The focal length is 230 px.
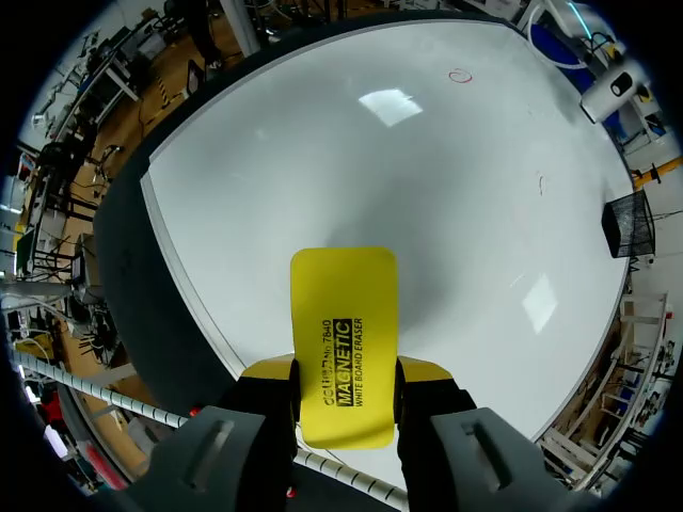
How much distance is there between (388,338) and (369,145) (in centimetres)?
15.1

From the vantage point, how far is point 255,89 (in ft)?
0.586

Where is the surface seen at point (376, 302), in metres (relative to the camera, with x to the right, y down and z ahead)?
(0.012, 0.017, 0.092)

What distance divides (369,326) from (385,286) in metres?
0.018

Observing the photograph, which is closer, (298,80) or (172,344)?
(172,344)

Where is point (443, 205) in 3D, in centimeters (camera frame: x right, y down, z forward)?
(7.7, -4.5, 16.5)

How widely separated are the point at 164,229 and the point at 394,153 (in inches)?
8.87

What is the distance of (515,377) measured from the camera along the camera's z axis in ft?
0.494

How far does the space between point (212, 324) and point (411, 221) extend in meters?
0.180

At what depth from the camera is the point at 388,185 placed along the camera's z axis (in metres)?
0.166

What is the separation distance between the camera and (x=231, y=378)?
0.155 metres

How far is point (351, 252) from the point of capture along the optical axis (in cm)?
9.4

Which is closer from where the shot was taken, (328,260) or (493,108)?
(328,260)

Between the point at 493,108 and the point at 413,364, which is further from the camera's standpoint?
the point at 493,108

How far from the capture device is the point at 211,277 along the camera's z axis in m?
0.161

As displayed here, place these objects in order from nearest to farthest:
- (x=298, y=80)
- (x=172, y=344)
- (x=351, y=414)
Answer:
(x=351, y=414)
(x=172, y=344)
(x=298, y=80)

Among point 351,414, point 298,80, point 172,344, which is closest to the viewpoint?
point 351,414

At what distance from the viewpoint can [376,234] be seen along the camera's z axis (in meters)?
0.163

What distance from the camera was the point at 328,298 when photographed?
0.092m

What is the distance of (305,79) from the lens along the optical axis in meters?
0.178

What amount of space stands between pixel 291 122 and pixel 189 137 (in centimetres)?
12.5

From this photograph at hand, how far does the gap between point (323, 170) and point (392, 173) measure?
0.178 ft

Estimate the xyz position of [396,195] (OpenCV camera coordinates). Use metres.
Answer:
(0.038, -0.050, 0.165)
